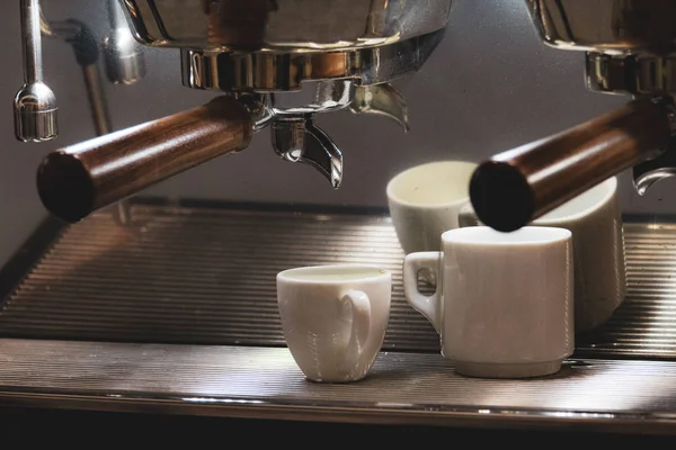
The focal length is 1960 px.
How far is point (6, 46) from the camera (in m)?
1.105
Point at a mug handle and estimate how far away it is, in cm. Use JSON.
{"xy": [412, 286], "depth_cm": 103.8}
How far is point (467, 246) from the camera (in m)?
0.999
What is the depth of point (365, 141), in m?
1.059
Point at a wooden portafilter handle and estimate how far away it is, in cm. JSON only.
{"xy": [139, 158], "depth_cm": 79.5}
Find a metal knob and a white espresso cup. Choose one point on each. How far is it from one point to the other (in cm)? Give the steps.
Metal knob: at (35, 113), depth ≈ 99.1 cm
White espresso cup: at (498, 300), depth ≈ 99.4 cm
Offset in the image plane ≈ 25.4 cm
Depth offset = 99.4 − 99.1 = 0.3 cm
Straight-line distance = √(offset in the image plane² + depth offset²) = √(25.4² + 0.3²) = 25.4 cm
